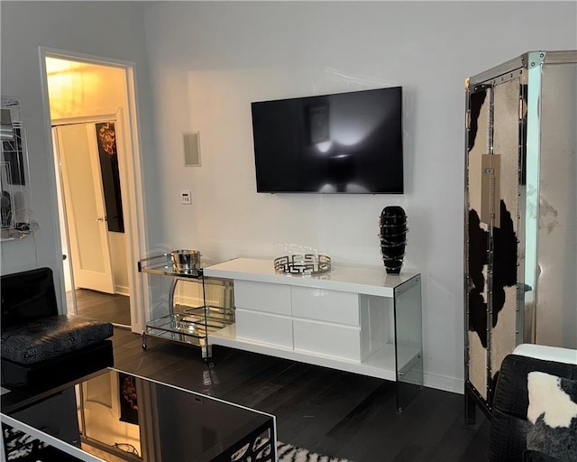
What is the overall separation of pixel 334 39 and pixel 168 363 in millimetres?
2560

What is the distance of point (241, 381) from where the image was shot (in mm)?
3586

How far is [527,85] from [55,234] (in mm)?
3161

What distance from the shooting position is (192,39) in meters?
4.23

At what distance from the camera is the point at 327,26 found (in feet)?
11.6

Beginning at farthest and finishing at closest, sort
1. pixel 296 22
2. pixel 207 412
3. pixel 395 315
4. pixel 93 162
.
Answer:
pixel 93 162, pixel 296 22, pixel 395 315, pixel 207 412

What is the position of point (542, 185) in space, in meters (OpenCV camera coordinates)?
(1.14, -0.21, 2.44)

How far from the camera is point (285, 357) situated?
11.4 ft

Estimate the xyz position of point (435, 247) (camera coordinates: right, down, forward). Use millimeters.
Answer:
(899, 102, 3297)

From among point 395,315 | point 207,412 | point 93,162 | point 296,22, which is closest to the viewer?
point 207,412

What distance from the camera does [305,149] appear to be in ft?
12.0

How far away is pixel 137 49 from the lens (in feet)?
14.5

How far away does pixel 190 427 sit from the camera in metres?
2.33

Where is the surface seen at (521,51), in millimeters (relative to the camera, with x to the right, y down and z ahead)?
(1241, -953, 2877)

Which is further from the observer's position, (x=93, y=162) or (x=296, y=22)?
(x=93, y=162)

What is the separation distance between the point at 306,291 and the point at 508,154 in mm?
1512

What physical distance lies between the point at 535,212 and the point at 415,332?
135cm

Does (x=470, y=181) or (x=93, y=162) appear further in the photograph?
(x=93, y=162)

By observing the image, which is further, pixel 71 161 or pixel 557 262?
pixel 71 161

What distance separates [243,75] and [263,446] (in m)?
2.69

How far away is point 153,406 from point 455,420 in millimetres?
1634

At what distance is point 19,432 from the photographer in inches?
97.1

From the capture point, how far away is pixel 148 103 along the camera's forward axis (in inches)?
179
